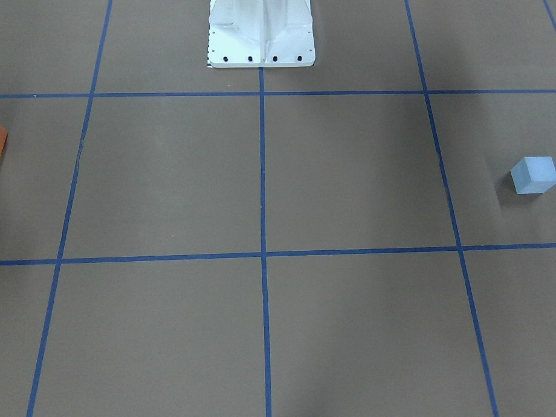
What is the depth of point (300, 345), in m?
0.764
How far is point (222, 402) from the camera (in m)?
0.723
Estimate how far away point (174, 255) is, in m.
0.822
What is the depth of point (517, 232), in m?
0.879
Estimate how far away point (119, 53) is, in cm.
102.1
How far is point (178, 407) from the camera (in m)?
0.717
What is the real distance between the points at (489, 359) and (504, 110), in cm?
58.9
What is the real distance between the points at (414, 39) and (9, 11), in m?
1.043
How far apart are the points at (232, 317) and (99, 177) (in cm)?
41.3
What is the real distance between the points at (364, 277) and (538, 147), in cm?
53.3
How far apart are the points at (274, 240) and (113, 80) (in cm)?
55.6
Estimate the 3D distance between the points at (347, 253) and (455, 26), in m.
0.718
